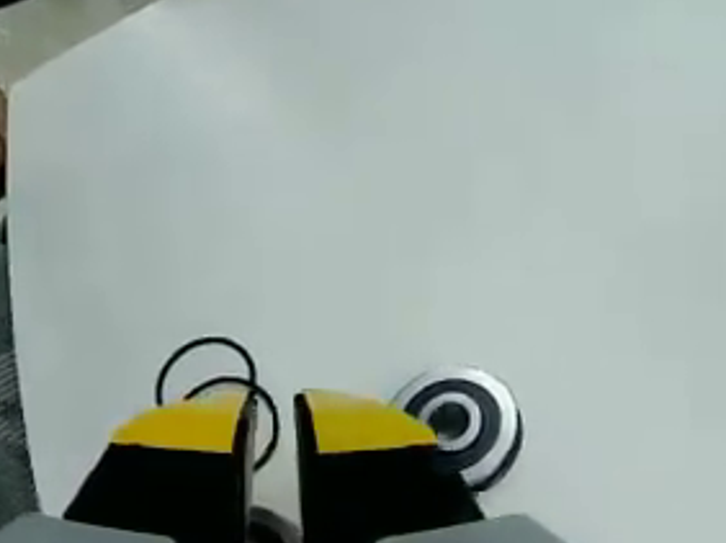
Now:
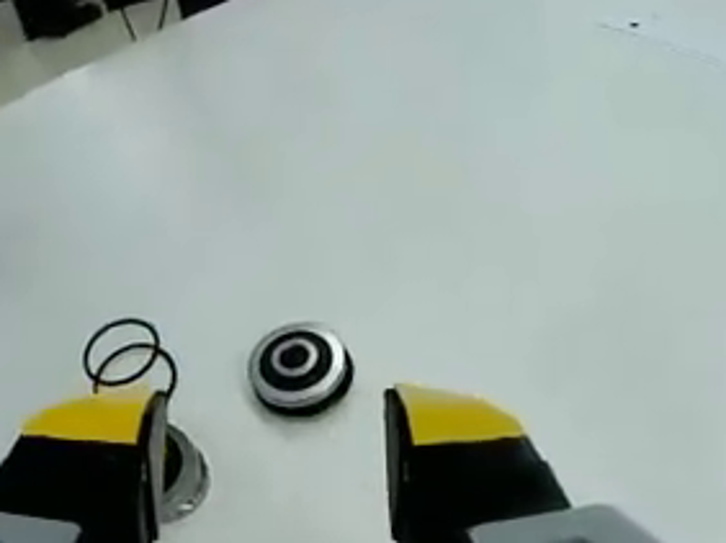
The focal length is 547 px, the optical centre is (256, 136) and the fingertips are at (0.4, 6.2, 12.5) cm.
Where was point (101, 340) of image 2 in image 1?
[179, 366]
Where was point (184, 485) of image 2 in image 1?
out of view
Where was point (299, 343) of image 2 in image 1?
[455, 398]
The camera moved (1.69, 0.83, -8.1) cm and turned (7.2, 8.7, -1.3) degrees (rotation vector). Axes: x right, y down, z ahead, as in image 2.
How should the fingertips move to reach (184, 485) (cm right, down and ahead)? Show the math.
Match in image 1: out of view, so can't triangulate
Estimated depth ≈ 17.3 cm
Right of the camera ≈ -2.7 cm
Down from the camera ≈ 13.1 cm
From the fingertips = (right, down, depth) - fingertips = (-2.7, 13.1, 17.3) - (0.4, 6.2, 12.5) = (-3.1, 6.9, 4.8) cm
Would the fingertips close on that exact spot? no
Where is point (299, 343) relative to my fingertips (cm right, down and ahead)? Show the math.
Match in image 1: (455, 398)
Lens distortion: too large to triangulate
Estimated depth ≈ 21.7 cm
Right of the camera ≈ 1.8 cm
Down from the camera ≈ 8.7 cm
From the fingertips = (right, down, depth) - fingertips = (1.8, 8.7, 21.7) - (0.4, 6.2, 12.5) = (1.4, 2.5, 9.2) cm
Would the fingertips close on that exact spot? no
